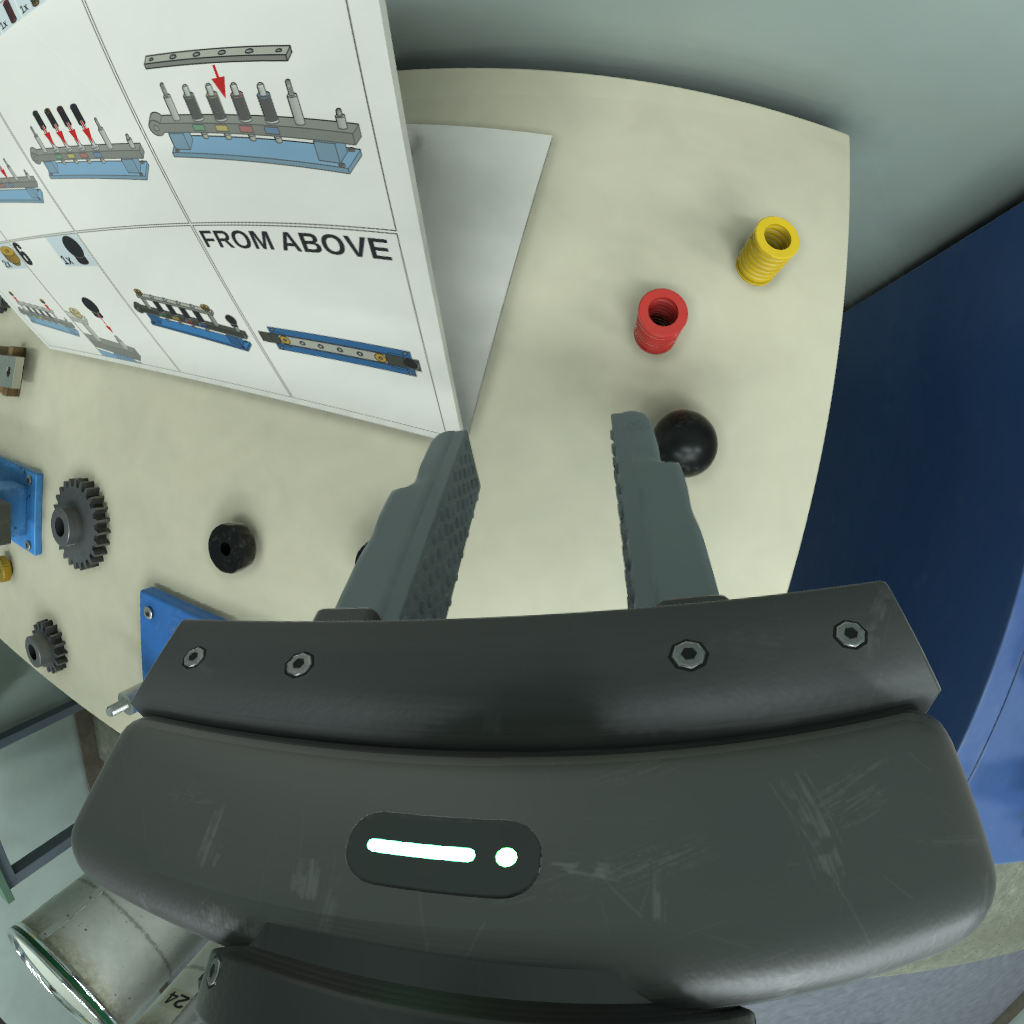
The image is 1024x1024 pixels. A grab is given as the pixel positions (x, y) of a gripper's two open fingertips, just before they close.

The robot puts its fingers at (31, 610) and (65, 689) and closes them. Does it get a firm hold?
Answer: Yes

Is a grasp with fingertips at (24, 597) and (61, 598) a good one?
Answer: No

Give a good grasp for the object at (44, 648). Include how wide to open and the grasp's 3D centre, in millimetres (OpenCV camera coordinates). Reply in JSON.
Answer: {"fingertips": [[36, 614], [65, 678]], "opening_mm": 72, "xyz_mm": [-456, 133, 373]}

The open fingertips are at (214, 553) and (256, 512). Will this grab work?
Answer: Yes

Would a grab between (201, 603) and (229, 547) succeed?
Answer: No

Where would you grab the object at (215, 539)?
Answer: [[232, 504], [251, 584]]

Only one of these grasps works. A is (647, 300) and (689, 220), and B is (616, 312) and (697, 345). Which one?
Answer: B

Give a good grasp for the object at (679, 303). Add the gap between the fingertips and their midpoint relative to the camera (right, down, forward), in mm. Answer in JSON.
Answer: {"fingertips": [[615, 312], [697, 345]], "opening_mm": 44, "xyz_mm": [73, -92, 249]}

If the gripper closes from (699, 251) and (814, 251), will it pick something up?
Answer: Yes

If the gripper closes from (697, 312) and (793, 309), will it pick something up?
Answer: No

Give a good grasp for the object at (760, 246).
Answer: [[727, 233], [794, 285]]

